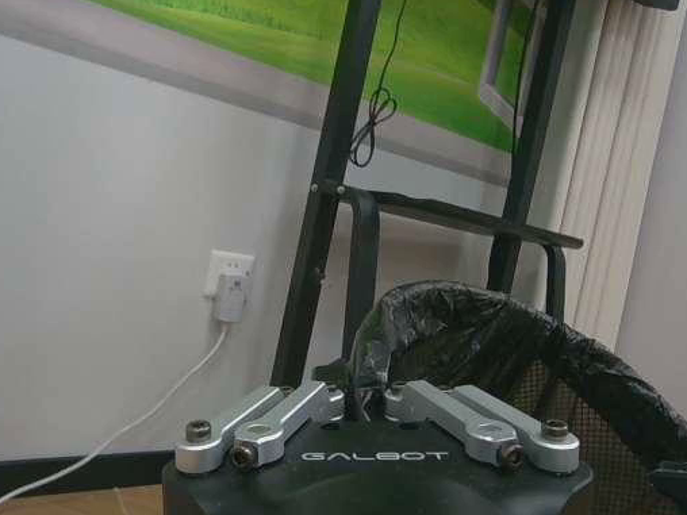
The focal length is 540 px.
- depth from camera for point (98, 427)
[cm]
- 88.6 cm
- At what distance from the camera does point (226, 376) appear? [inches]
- 39.4 in
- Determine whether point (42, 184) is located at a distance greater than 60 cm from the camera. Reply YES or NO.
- YES
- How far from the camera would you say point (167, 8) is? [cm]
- 83.3 cm
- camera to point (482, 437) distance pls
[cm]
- 14.7 cm
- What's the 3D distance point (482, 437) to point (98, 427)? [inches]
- 35.4 in
